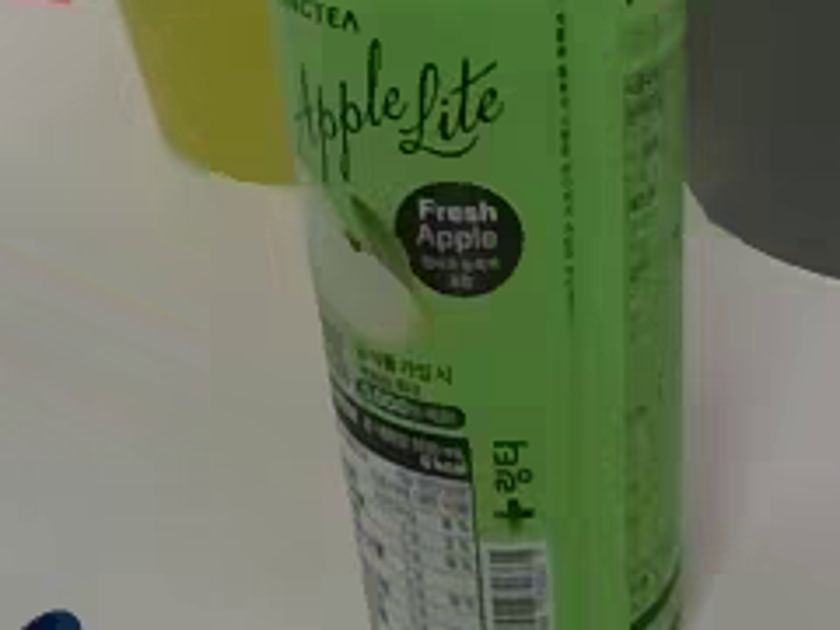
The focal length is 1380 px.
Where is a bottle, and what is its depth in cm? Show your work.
Pixel: (481, 173)
Edges: (292, 143), (684, 143)
Size in pixels = 684 - 292 = 392 px
True size ≈ 6.0 cm
Depth = focal length · true size / size in pixels = 1380 · 6.0 / 392 = 21.1 cm
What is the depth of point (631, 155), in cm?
20.4
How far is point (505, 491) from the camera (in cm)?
22.7
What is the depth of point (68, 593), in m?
0.306
